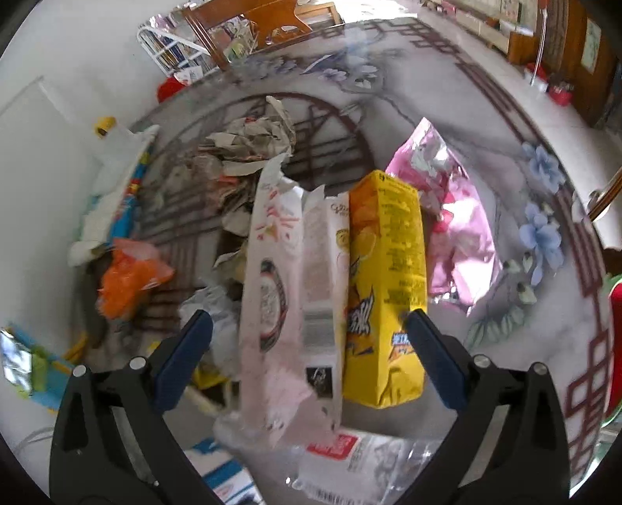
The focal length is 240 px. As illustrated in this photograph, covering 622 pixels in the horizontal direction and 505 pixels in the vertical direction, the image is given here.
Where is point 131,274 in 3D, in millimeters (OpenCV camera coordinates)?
(-205, 27, 220)

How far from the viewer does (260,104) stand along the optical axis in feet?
1.000

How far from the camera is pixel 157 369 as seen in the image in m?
0.063

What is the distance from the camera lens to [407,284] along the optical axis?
0.394ft

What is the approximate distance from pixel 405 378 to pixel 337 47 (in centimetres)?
48.9

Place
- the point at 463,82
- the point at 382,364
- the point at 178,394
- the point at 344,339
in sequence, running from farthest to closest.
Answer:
the point at 463,82 > the point at 344,339 > the point at 382,364 > the point at 178,394

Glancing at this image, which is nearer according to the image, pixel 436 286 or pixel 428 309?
pixel 436 286

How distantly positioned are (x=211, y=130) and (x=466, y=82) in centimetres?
38.5

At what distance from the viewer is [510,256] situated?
0.145 metres

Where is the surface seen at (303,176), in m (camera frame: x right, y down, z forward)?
(-0.007, -0.075, 0.230)

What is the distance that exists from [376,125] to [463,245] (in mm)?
165

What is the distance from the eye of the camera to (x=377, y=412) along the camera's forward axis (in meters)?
0.142

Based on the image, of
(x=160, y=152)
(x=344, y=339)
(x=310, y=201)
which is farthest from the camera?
(x=160, y=152)

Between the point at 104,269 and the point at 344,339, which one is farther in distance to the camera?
the point at 104,269

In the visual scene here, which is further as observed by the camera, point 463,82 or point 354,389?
point 463,82

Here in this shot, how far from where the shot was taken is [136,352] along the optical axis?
22.5 centimetres

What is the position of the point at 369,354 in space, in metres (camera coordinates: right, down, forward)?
(0.029, 0.052, 0.113)

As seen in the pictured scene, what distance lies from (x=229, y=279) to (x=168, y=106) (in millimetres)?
578

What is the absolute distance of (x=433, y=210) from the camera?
0.162 m

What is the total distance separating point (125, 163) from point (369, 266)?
0.485 metres

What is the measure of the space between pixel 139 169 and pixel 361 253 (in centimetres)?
43.3

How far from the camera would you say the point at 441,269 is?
0.132 metres

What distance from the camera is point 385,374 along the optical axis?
105 mm
